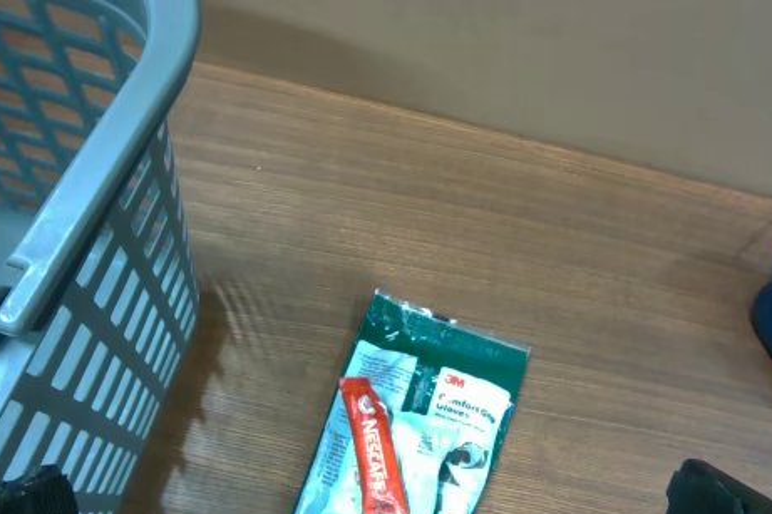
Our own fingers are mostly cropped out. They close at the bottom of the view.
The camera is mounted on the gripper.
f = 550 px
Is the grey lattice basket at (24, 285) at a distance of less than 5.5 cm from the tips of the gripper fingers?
no

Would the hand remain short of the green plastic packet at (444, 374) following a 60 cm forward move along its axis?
no

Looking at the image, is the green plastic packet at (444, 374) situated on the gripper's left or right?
right

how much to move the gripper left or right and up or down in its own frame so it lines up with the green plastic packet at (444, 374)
4.6 cm to the right, 16.9 cm down

